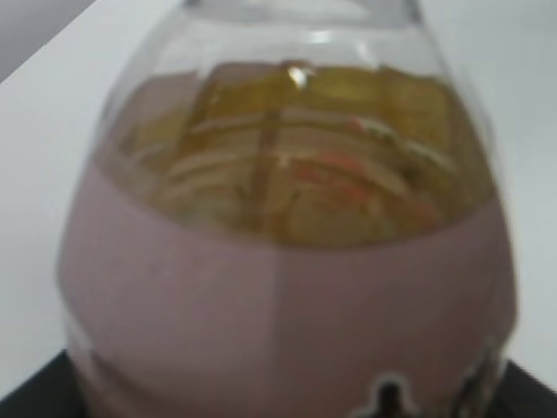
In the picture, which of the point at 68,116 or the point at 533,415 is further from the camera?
the point at 68,116

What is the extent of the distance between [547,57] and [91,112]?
298 millimetres

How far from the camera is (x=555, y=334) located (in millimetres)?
216

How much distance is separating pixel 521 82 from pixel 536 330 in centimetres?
15.7

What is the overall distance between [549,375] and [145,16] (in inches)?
16.40

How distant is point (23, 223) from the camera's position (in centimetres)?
32.1

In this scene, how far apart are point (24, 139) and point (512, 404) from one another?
37.6cm

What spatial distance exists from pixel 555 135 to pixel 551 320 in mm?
107

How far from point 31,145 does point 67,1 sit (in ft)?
0.942

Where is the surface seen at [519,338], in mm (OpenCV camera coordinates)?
(90, 48, 218)

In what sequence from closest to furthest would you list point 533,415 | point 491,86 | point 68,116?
point 533,415
point 491,86
point 68,116

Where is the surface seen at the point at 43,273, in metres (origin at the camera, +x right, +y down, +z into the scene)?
(-0.121, 0.033, 0.289)

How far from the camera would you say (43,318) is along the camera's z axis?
26.8cm

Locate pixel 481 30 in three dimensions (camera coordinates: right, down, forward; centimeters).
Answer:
(13.2, -11.6, 36.0)

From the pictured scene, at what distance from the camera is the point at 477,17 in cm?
37.0

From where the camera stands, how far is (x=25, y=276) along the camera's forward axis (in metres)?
0.290

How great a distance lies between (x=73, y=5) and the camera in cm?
59.5

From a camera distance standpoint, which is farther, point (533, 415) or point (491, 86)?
point (491, 86)

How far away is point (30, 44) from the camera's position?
22.18 inches

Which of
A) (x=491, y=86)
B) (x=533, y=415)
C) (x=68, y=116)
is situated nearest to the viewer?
(x=533, y=415)

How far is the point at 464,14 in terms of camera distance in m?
0.377

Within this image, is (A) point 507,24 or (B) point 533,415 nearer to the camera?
(B) point 533,415

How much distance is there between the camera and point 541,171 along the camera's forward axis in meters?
0.269
